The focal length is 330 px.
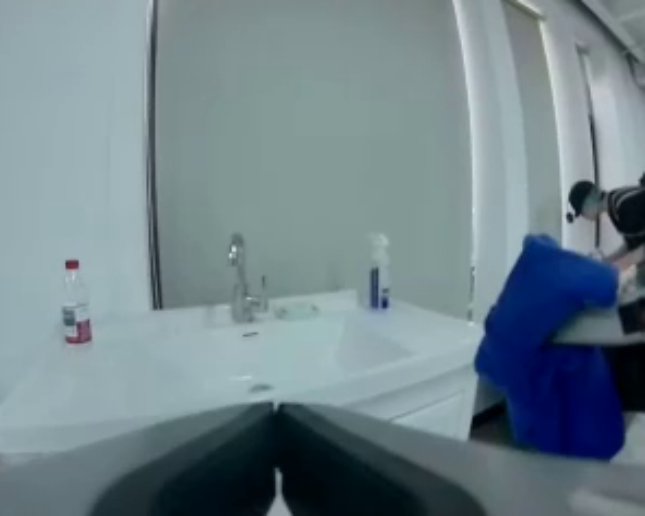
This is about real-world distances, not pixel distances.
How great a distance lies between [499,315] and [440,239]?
1.41 meters

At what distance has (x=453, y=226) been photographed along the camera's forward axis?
1598mm

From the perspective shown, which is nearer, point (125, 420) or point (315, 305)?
point (125, 420)

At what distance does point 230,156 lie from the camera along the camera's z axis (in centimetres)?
107.4

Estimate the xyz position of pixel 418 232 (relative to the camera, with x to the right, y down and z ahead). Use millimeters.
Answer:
(437, -111, 1492)

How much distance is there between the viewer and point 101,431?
0.37 m

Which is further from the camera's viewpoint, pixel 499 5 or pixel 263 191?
pixel 499 5

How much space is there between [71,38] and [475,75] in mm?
1800

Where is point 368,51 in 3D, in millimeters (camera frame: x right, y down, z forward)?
(222, -884, 1285)

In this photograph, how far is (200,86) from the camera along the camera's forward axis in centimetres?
99.6

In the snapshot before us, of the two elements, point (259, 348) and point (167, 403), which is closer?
point (167, 403)

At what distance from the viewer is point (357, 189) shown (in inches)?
51.92

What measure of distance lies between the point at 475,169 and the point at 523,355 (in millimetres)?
1645

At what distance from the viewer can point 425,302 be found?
155.2 cm

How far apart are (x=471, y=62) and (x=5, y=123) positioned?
6.673 feet

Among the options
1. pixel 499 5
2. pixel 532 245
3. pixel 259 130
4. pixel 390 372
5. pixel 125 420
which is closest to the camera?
pixel 532 245

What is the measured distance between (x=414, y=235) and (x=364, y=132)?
0.50 m

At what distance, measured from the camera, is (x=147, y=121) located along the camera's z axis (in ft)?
2.98

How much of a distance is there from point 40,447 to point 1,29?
111.7cm

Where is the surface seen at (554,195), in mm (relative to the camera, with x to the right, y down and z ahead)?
(1583, -399, 2048)

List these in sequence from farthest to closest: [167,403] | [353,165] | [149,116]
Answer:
[353,165], [149,116], [167,403]

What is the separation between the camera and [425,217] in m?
1.50

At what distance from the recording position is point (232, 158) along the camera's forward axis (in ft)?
3.54
